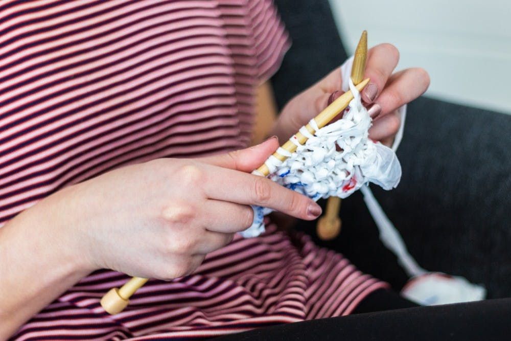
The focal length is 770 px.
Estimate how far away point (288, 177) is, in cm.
54.9
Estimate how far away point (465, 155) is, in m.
0.638
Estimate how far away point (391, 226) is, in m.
0.675
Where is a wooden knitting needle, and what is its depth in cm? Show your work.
Pixel: (323, 117)
Opposite edges: (105, 309), (368, 80)
Size in the image = √((368 - 105)² + (309 - 80)²) = 349 px
Physical size ≈ 24.0 cm
Depth = focal length · physical size / size in the image = 770 · 24.0 / 349 = 53.0 cm
